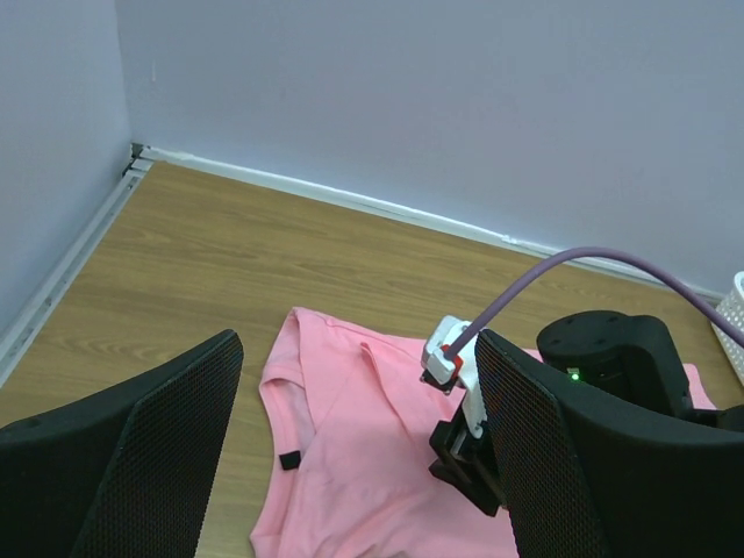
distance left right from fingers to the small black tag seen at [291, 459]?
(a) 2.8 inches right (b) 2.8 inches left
b
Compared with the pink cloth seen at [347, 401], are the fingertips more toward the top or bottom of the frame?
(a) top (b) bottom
a
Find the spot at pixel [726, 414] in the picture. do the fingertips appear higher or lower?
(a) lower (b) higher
b
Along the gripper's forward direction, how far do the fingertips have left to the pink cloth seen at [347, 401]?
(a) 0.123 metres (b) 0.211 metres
a
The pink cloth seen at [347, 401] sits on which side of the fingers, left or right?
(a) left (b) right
a
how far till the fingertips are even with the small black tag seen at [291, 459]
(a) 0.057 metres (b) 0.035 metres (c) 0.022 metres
a
